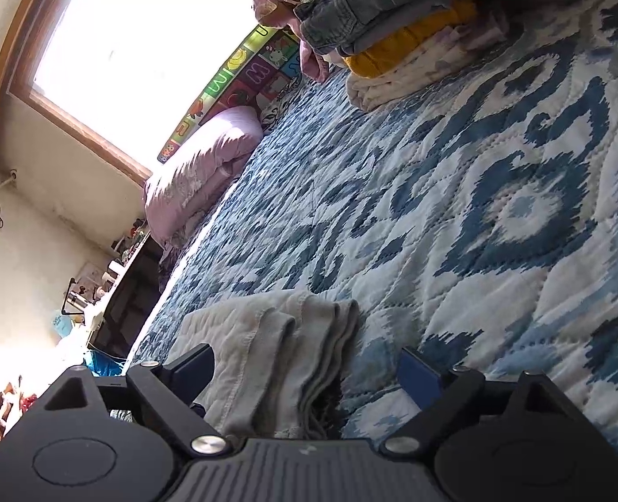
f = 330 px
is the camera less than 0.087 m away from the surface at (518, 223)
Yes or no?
No

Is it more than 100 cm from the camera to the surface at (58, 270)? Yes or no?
Yes

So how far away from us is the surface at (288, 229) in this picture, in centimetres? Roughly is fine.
40 cm

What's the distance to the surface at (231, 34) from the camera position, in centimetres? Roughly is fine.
137 cm

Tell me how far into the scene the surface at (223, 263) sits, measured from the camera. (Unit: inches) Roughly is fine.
21 in

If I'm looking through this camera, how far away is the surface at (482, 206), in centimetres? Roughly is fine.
16 cm

